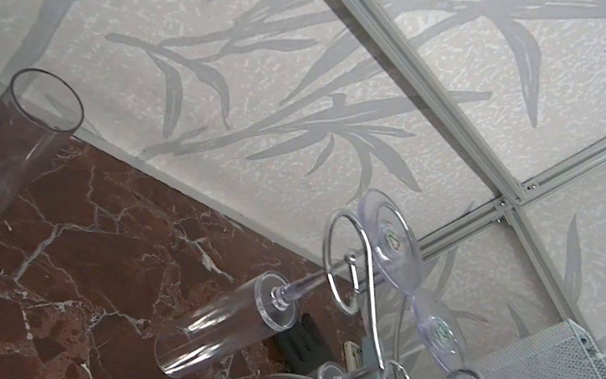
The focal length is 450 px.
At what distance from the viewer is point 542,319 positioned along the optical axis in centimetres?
84.2

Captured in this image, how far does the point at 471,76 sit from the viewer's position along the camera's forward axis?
2.314ft

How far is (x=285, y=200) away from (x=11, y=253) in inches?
18.70

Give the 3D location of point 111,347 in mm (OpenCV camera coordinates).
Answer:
(-212, 162, 501)

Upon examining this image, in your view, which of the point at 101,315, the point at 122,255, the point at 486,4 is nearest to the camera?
the point at 101,315

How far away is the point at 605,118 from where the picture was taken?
828mm

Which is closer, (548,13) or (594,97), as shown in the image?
(548,13)

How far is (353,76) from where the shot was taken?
667 mm

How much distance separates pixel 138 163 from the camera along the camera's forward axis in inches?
27.45

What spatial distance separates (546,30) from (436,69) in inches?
6.36

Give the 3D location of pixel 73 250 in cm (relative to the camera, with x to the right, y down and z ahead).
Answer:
(-26.6, 6.5, 52.1)

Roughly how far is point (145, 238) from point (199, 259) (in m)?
0.094

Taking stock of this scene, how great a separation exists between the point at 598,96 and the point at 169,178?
73.2 cm

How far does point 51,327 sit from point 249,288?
24.6cm

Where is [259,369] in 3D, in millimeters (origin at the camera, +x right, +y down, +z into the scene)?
(-64, 244, 668)

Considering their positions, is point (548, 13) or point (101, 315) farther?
point (548, 13)

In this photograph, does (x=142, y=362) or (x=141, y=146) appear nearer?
(x=142, y=362)

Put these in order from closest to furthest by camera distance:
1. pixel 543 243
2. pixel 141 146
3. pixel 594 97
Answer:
pixel 141 146 → pixel 594 97 → pixel 543 243

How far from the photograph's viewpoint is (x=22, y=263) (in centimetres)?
46.7

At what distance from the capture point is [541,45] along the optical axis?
0.682 meters

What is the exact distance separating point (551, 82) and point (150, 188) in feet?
2.142

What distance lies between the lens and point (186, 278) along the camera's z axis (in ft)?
2.095

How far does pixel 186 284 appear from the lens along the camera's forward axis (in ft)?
2.083
